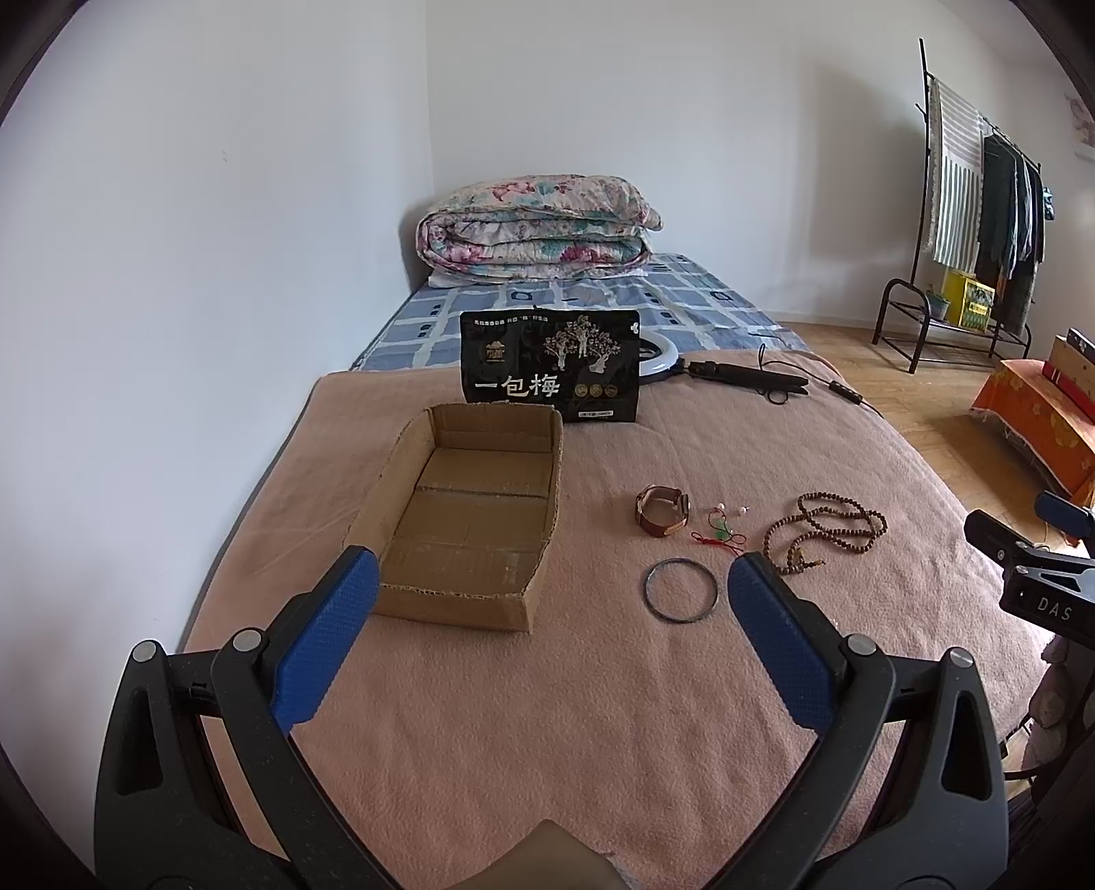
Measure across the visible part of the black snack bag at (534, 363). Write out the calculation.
Physical span ≈ 23.3 cm
Edges: (461, 363), (638, 365)
Apparent span = √((638 − 461)² + (365 − 363)²) = 177 px
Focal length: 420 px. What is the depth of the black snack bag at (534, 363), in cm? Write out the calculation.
Depth = focal length × physical span / apparent span = 420 × 23.3 / 177 = 55.3 cm
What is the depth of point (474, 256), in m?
1.167
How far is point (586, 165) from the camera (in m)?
1.445
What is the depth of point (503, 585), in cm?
35.2
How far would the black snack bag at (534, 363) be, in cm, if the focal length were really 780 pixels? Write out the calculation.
Depth = focal length × physical span / apparent span = 780 × 23.3 / 177 = 102.7 cm
